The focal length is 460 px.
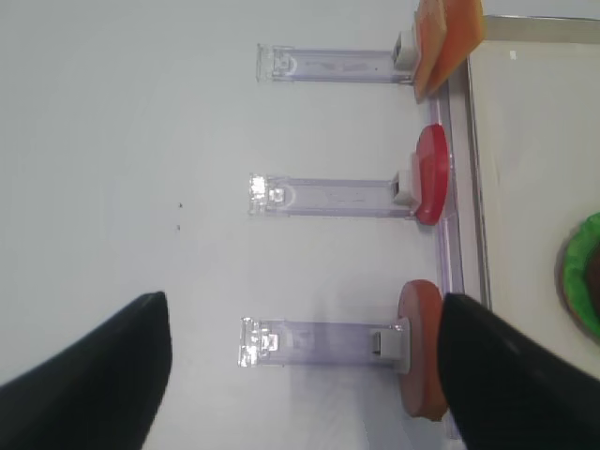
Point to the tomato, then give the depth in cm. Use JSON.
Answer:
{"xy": [430, 172], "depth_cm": 35.1}

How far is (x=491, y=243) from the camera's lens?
403mm

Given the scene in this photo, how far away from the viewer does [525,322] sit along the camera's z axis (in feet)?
1.262

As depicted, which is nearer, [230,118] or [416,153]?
[416,153]

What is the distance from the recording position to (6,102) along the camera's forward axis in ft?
1.465

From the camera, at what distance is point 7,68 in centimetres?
45.8

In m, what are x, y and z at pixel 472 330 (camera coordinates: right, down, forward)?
(0.036, 0.027, 0.098)

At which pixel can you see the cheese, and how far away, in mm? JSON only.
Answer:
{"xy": [448, 34], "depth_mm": 387}

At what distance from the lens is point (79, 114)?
17.40 inches

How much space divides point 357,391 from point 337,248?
116 millimetres

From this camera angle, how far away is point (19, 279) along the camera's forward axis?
1.295 ft

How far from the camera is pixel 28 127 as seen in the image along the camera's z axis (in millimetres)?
439

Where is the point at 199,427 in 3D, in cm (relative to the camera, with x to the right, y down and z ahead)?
(-7.9, 17.3, 36.0)

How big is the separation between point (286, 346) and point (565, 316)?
0.766 ft

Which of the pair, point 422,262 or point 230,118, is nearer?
point 422,262

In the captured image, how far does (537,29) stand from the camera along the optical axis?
46.0cm

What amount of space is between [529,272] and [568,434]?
0.369 meters

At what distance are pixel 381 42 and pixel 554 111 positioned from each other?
0.180 m

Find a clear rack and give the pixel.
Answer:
(319, 343)

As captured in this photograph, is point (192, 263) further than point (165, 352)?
Yes
